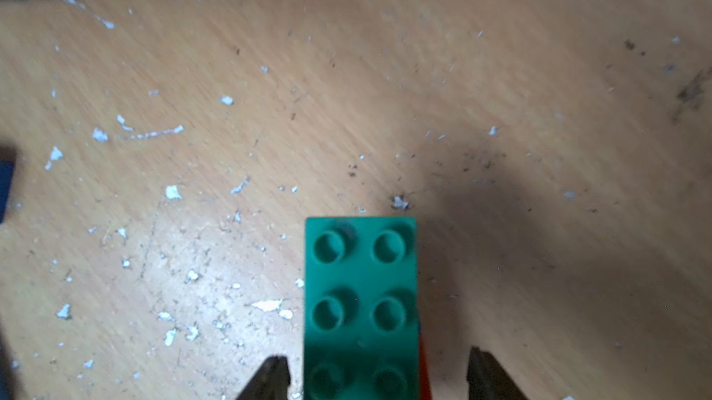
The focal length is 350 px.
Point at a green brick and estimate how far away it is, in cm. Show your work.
Pixel: (360, 328)
Opposite edges: (304, 348), (418, 348)
Apparent size = 418 - 304 = 114 px
Real size ~ 2.7 cm
Distance = focal length * real size / apparent size = 350 * 2.7 / 114 = 8.3 cm
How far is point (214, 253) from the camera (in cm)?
17.8
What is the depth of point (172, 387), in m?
0.175
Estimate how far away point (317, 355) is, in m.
0.083
